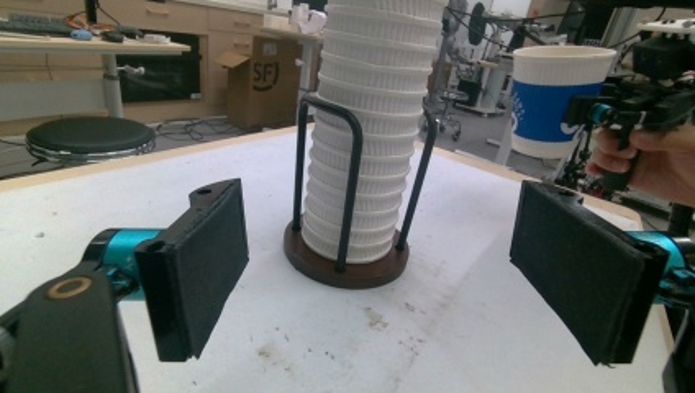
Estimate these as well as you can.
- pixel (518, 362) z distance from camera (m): 0.222
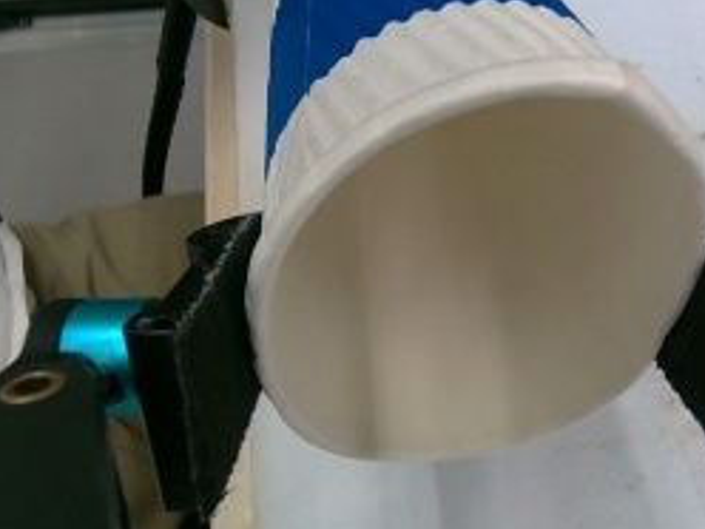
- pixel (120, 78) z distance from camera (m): 1.378
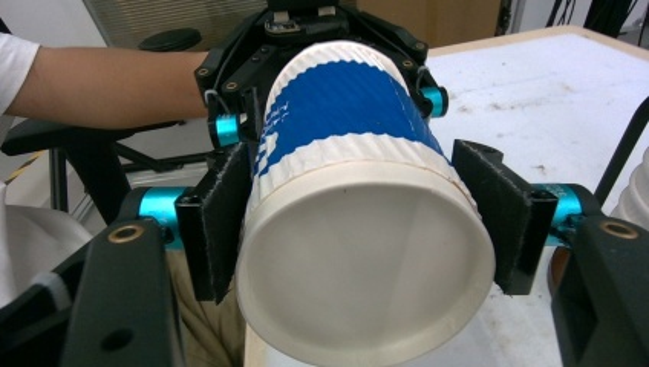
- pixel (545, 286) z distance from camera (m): 0.217
